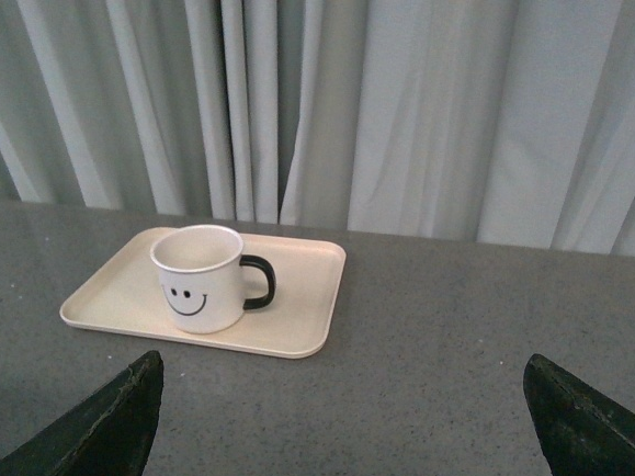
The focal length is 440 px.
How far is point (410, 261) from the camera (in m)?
0.603
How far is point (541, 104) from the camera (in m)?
0.508
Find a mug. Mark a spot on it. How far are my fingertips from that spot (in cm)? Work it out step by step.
Where the fingertips would meet: pixel (342, 366), depth ≈ 10.0 cm
Mug: pixel (200, 258), depth ≈ 49.5 cm
Forward = object depth - fingertip depth = 49.5 - 10.0 = 39.5 cm
Right of the fingertips ≈ -13.1 cm
Down from the fingertips ≈ -3.4 cm
Straight-line distance = √(forward² + right² + down²) = √(39.5² + (-13.1)² + (-3.4)²) = 41.8 cm
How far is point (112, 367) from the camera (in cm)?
43.2
